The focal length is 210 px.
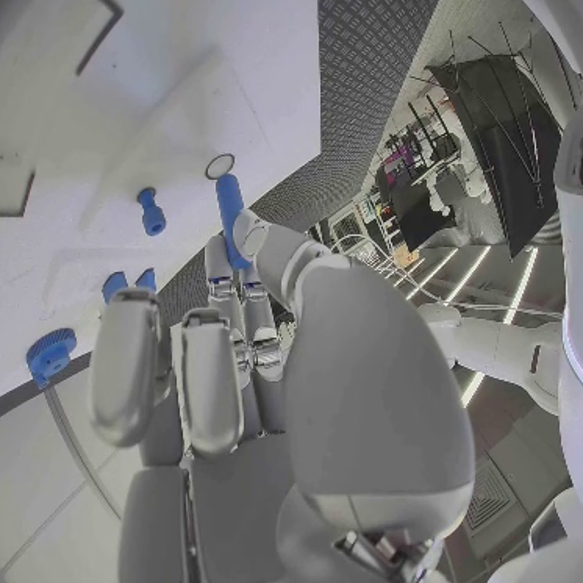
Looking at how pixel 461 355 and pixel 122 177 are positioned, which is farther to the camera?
pixel 461 355

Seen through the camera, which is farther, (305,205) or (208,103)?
(305,205)

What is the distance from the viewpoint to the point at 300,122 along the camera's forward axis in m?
0.151

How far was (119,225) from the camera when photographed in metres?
0.107

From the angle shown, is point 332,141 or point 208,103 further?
point 332,141

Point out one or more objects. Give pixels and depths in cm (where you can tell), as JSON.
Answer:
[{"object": "slim blue peg", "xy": [230, 213]}, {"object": "short blue pin", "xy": [152, 213], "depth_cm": 10.2}]

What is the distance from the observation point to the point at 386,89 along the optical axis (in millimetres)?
159

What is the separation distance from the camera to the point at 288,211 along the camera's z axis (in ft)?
1.119

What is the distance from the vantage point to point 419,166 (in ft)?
6.264

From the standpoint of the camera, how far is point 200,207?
162 mm

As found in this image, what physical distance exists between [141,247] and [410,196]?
300.0cm

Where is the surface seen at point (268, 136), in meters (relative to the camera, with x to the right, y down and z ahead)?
(-0.018, -0.092, 0.141)

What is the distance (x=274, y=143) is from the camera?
0.502 feet

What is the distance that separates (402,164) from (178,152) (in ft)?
7.635

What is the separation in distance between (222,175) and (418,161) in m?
2.516

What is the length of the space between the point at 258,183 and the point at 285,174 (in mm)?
36

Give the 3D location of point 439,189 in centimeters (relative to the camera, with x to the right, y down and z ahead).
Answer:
(159.8, -91.1, 185.4)

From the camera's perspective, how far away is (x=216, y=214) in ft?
0.639
